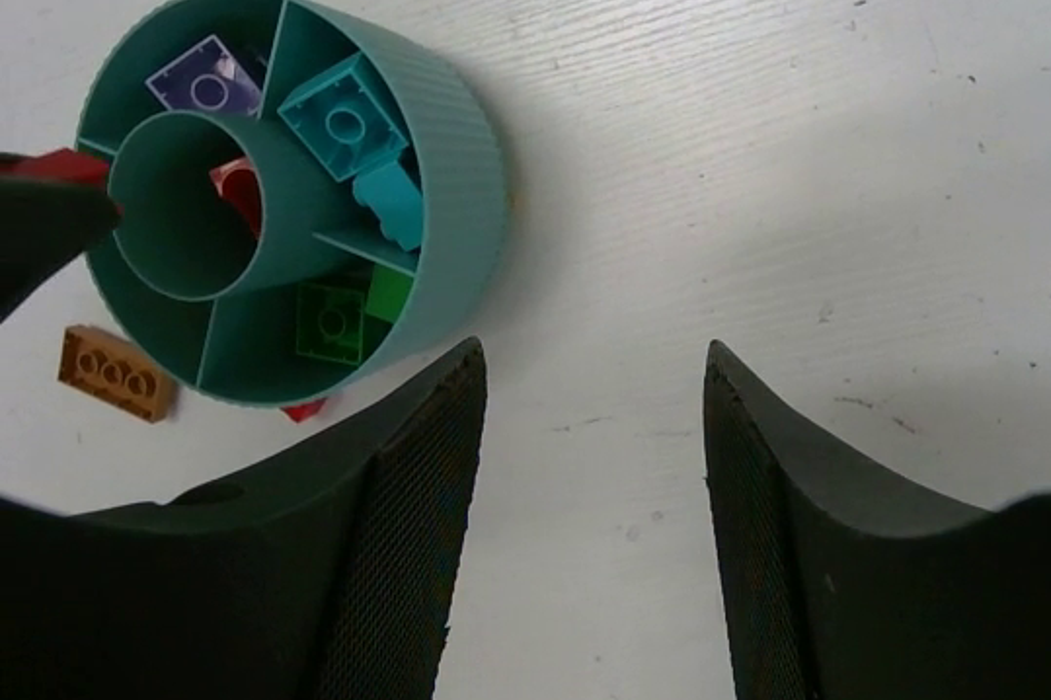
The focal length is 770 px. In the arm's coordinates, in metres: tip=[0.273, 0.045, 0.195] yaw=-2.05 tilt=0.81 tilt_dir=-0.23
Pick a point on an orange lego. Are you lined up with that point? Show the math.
Orange lego: pixel (102, 363)
Spot straight below the gripper: (719, 267)
Error right in the image: about -0.325 m
Error up in the image: about -0.063 m
Image right, in the arm's axes = (cos(yaw), sin(yaw)) = (cos(-2.05), sin(-2.05)) = (-0.461, -0.887)
Image up, in the arm's axes = (-sin(yaw), cos(yaw)) = (0.887, -0.461)
Move = error right * image right + error up * image up = -0.325 * (-0.461, -0.887) + (-0.063) * (0.887, -0.461) = (0.094, 0.317) m
Target = tip + move = (0.273, 0.045) + (0.094, 0.317) = (0.367, 0.362) m
Length of the move = sqrt(0.094^2 + 0.317^2) = 0.331 m
Lined up (within 0.02 m)? 0.331 >= 0.02, so no
